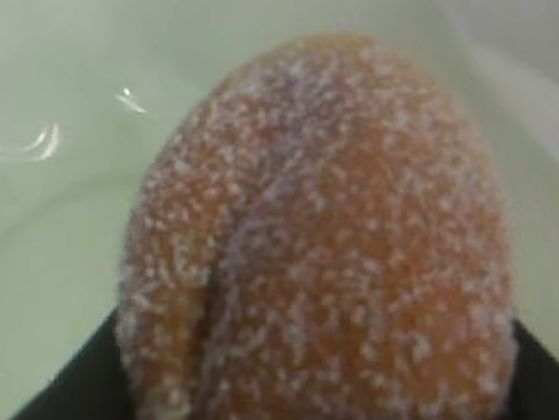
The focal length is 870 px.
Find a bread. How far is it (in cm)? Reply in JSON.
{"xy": [315, 321], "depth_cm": 8.9}
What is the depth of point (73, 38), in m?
0.229
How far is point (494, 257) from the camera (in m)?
0.098
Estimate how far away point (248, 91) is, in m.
0.109
